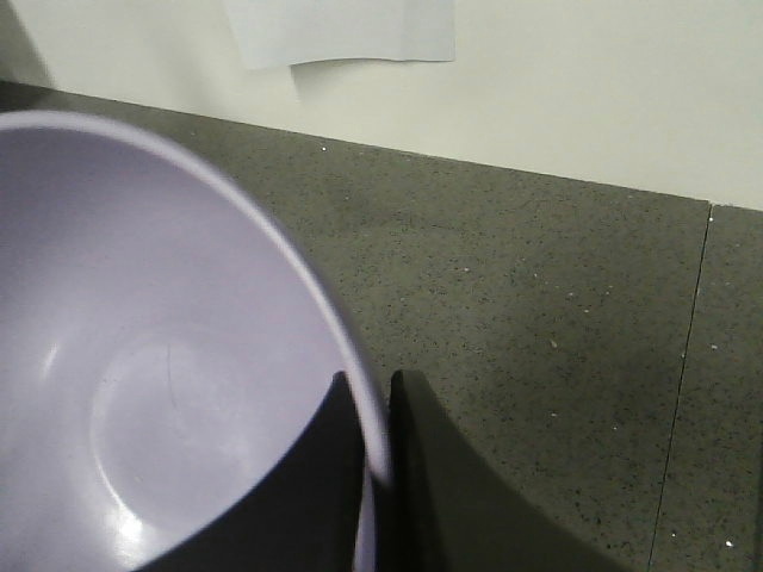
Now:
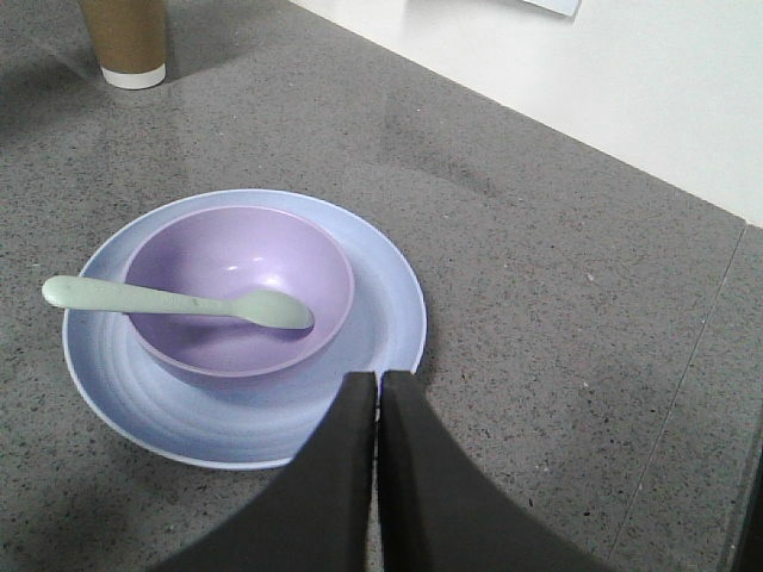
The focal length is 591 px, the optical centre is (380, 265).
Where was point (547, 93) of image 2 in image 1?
[466, 135]
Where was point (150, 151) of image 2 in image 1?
hidden
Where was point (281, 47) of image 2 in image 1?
hidden
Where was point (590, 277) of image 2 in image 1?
[554, 342]
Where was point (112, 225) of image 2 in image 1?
hidden
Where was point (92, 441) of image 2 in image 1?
out of view
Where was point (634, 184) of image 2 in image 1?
[583, 201]
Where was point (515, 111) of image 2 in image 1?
[444, 158]
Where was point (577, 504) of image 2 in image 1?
out of view
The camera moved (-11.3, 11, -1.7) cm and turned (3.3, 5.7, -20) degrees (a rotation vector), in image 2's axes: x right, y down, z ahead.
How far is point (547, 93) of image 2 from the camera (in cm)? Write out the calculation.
Same point in image 1: (466, 135)
Lens distortion: small
With the camera's turn undone = (466, 135) rotated by (-3.3, -5.7, 20) degrees = (440, 197)
Disparity in x = 440 - 547 = -107 px
Pixels from centre = 440 - 380 = 60 px
Depth = (focal length * move right - pixels from centre * move ahead) / disparity = (591 * (-11.3) - 60 * (-1.7)) / (-107) = (-6678.3 - (-102)) / (-107) = -6576.3 / (-107) = 61.5 cm
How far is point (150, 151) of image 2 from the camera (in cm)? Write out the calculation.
Same point in image 1: hidden, so can't triangulate
Depth ~ 50.3 cm
